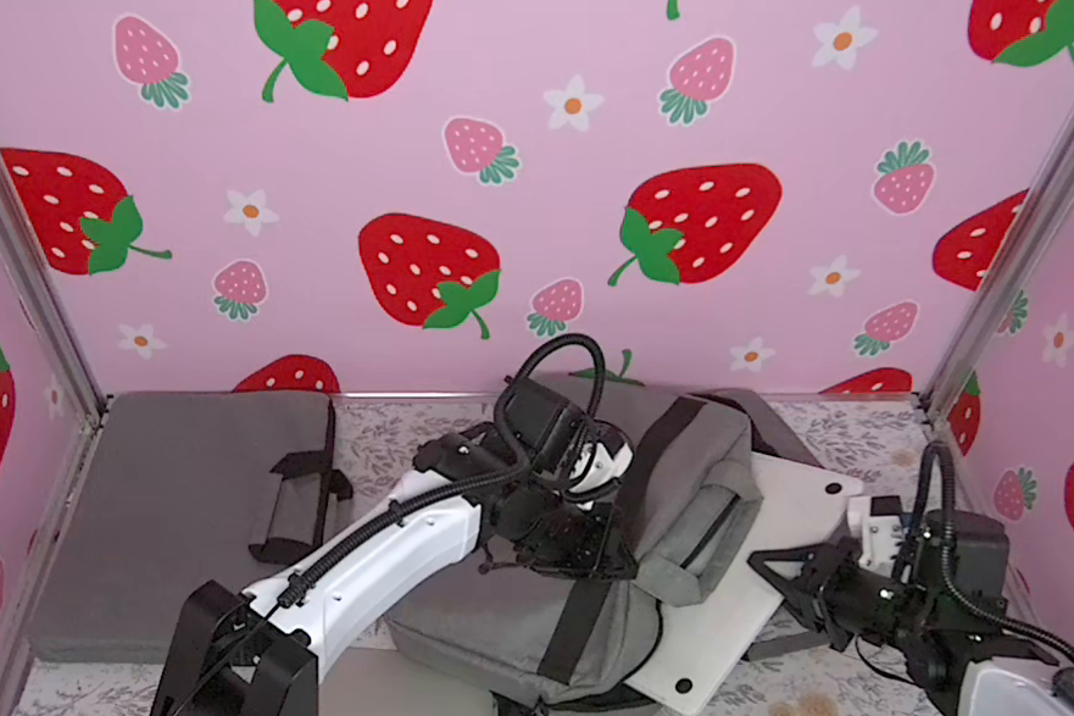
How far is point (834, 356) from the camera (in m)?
1.231
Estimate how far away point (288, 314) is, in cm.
117.4
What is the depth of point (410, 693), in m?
0.951
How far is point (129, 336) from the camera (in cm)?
118.7
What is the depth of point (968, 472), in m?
1.220
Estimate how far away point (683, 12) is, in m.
0.885
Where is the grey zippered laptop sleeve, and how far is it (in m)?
(165, 486), 1.088 m
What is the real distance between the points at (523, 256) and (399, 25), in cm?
31.2
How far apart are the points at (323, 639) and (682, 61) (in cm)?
72.6
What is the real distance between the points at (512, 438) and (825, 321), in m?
0.672
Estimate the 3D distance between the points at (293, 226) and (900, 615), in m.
0.779
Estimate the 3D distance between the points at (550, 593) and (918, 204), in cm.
64.6
